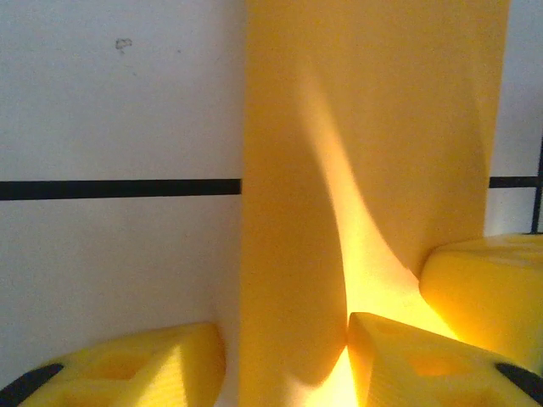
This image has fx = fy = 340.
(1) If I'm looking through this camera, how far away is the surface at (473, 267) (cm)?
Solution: 8.5 cm
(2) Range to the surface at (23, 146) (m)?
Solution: 0.062 m
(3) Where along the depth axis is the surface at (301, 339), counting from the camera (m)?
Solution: 0.088 m
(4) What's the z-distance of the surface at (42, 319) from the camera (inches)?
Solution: 2.6 in
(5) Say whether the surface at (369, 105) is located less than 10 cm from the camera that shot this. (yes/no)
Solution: Yes
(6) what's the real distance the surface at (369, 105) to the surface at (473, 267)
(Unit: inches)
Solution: 1.9 in
